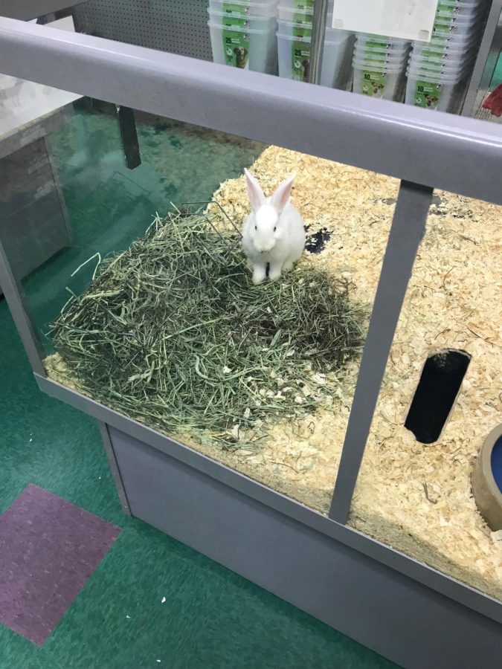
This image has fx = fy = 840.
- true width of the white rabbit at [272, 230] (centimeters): 12.6
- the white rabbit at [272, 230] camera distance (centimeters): 170.7
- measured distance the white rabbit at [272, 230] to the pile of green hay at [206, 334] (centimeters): 25.0
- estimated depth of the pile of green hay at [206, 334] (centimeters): 169.6
